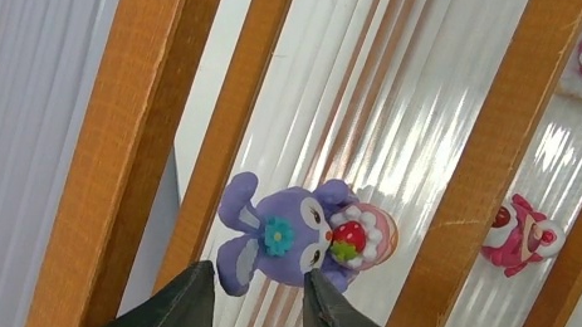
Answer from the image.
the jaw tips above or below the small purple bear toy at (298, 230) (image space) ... below
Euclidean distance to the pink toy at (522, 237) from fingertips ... 7.4 inches
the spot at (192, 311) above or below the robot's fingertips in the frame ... below
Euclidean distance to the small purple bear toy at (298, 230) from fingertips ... 1.2 inches
